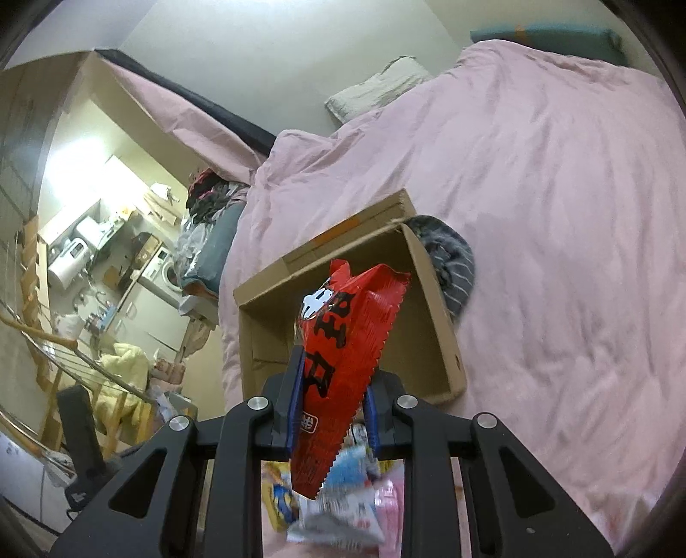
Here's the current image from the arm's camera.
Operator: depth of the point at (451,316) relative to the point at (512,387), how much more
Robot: About 97 millimetres
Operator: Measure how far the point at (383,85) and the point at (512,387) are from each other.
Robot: About 1547 millimetres
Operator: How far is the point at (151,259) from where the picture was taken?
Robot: About 2460 millimetres
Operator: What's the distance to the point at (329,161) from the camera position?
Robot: About 941 millimetres
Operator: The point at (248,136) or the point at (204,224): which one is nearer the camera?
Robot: The point at (204,224)
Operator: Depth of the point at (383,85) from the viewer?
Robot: About 1150 millimetres
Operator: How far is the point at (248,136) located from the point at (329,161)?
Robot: About 505 millimetres
